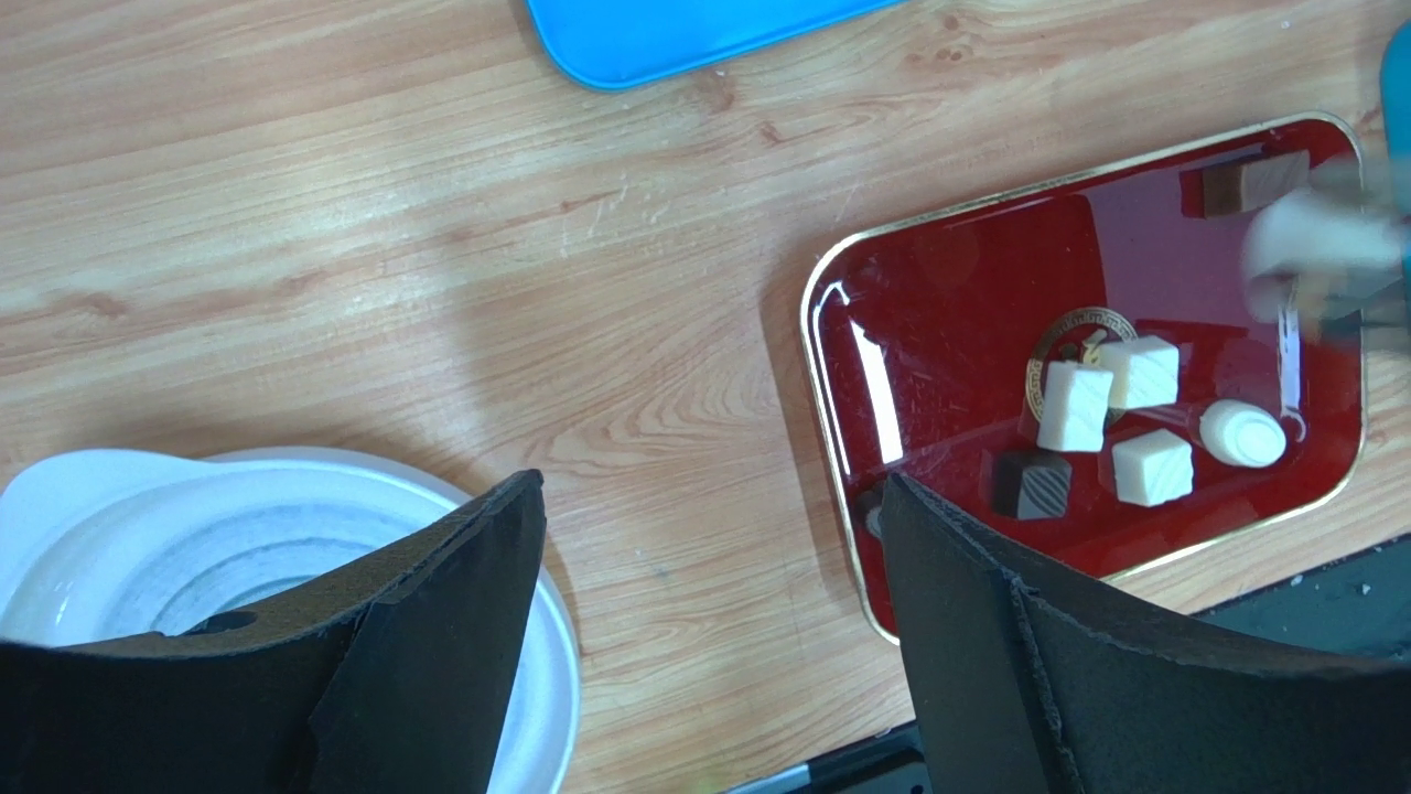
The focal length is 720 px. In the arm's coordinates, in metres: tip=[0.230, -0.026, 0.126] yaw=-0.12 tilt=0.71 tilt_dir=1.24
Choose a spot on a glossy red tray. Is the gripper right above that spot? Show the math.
Glossy red tray: at (957, 296)
Spot straight below the gripper: (655, 397)
Offset right in the image ~ 0.117 m
Offset up in the image ~ 0.037 m
Image right, in the arm's axes = (cos(yaw), sin(yaw)) = (cos(-0.12), sin(-0.12)) = (0.993, -0.120)
Image up, in the arm's axes = (-sin(yaw), cos(yaw)) = (0.120, 0.993)
Move = offset right * image right + offset up * image up = 0.117 * (0.993, -0.120) + 0.037 * (0.120, 0.993) = (0.121, 0.023) m
Target = tip + move = (0.230, -0.026) + (0.121, 0.023) = (0.351, -0.003) m
Length of the move = sqrt(0.121**2 + 0.023**2) = 0.123 m
Lined up (within 0.02 m)? 0.123 >= 0.02, so no
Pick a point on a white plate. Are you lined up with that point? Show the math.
White plate: at (149, 538)
Spot straight below the gripper: (655, 397)
Offset right in the image ~ -0.166 m
Offset up in the image ~ -0.040 m
Image right, in the arm's axes = (cos(yaw), sin(yaw)) = (cos(-0.12), sin(-0.12)) = (0.993, -0.120)
Image up, in the arm's axes = (-sin(yaw), cos(yaw)) = (0.120, 0.993)
Move = offset right * image right + offset up * image up = -0.166 * (0.993, -0.120) + (-0.040) * (0.120, 0.993) = (-0.170, -0.020) m
Target = tip + move = (0.230, -0.026) + (-0.170, -0.020) = (0.060, -0.046) m
Length of the move = sqrt((-0.170)**2 + (-0.020)**2) = 0.171 m
Lined up (within 0.02 m)? 0.171 >= 0.02, so no
